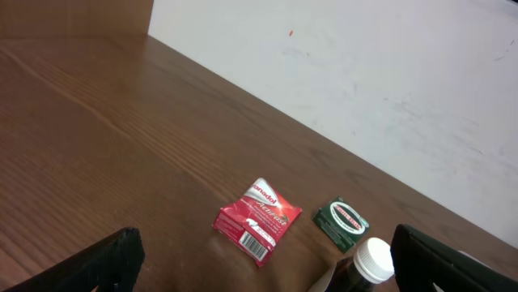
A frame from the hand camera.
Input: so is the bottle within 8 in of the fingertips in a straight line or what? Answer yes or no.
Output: Yes
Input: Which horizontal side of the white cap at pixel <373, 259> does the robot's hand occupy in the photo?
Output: left
